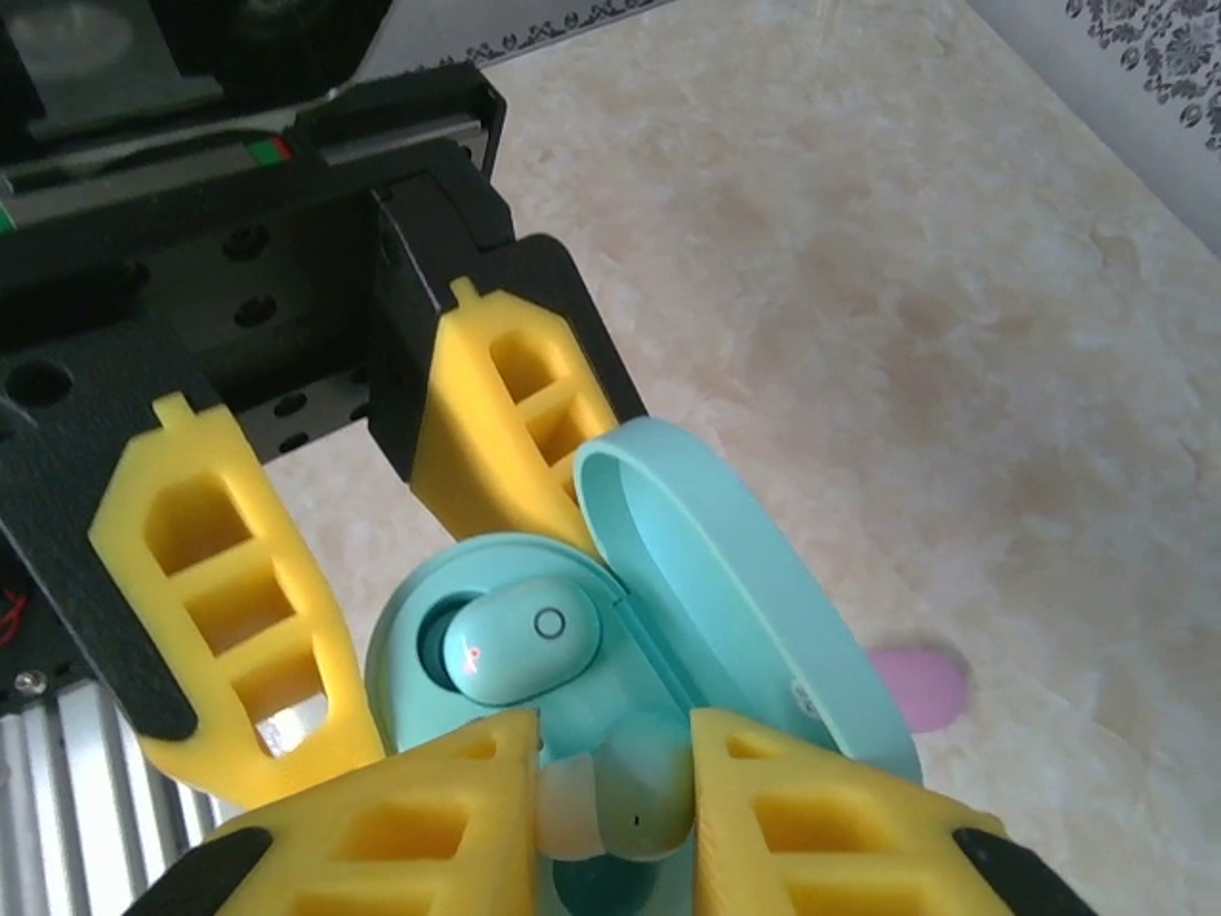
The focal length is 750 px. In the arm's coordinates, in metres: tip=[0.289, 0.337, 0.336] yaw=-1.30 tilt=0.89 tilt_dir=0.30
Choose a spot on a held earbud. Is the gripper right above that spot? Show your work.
Held earbud: pixel (645, 781)
Where the gripper would land: (616, 749)
Offset right in the picture ≈ 0.004 m
Offset up in the picture ≈ -0.004 m
Picture right, in the arm's axes = (cos(yaw), sin(yaw)) = (cos(-1.30), sin(-1.30)) = (0.267, -0.964)
Picture up, in the arm's axes = (-sin(yaw), cos(yaw)) = (0.964, 0.267)
Move = offset right * picture right + offset up * picture up = 0.004 * (0.267, -0.964) + (-0.004) * (0.964, 0.267) = (-0.003, -0.005) m
New position = tip + move = (0.289, 0.337) + (-0.003, -0.005) = (0.286, 0.332) m
Distance to move = sqrt((-0.003)^2 + (-0.005)^2) = 0.006 m
Lined up (within 0.02 m)? 0.006 < 0.02, so yes
